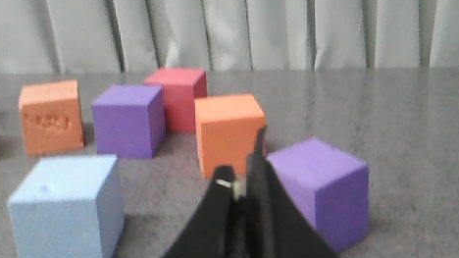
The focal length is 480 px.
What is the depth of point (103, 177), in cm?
34.9
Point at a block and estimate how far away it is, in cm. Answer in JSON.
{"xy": [65, 209], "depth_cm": 32.5}
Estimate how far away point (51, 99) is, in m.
0.514
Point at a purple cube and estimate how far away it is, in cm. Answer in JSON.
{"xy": [324, 180], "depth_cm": 33.3}
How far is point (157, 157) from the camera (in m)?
0.509
